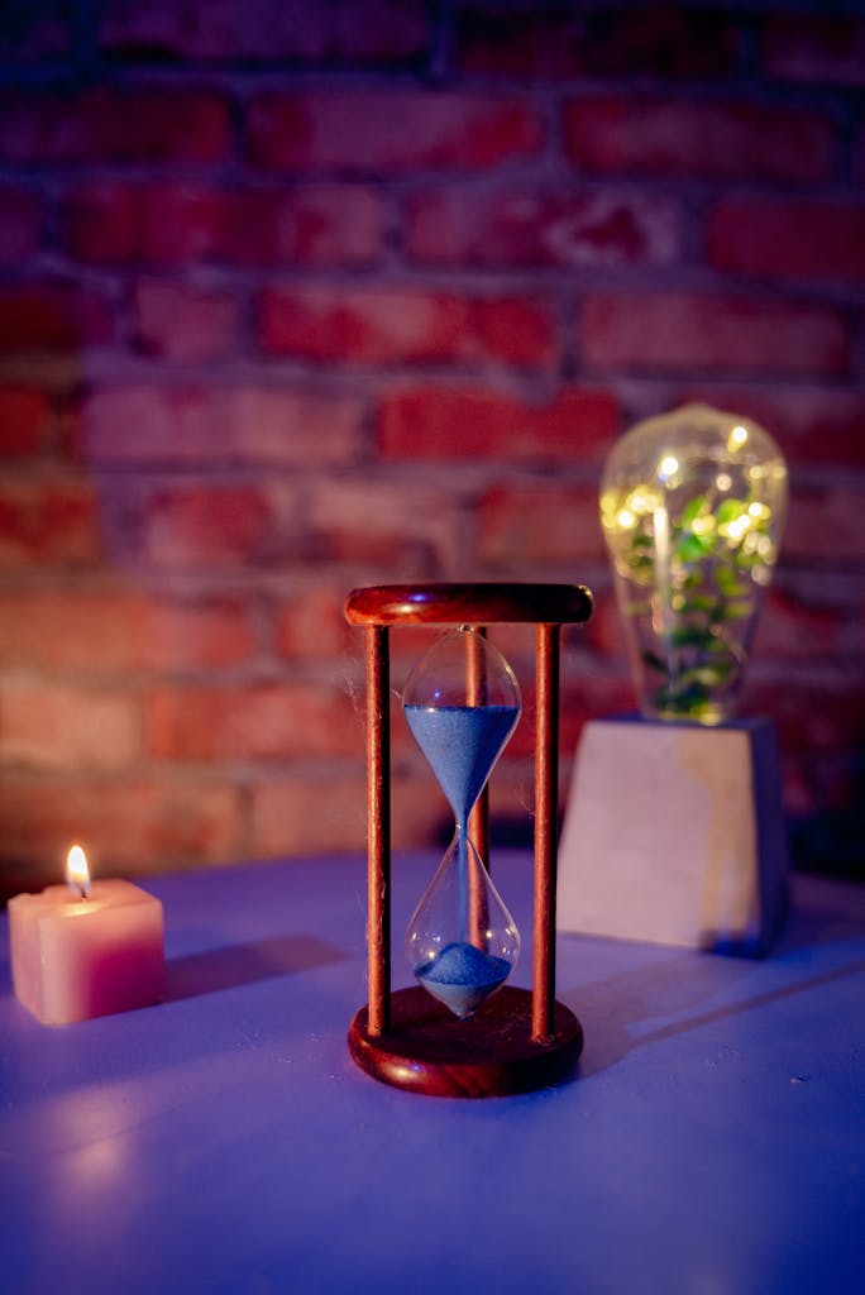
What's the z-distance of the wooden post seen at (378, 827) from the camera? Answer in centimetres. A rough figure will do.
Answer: The wooden post seen at (378, 827) sits about 54cm away.
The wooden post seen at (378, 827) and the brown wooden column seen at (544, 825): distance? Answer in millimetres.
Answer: Around 58mm.
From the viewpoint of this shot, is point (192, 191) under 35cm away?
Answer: no
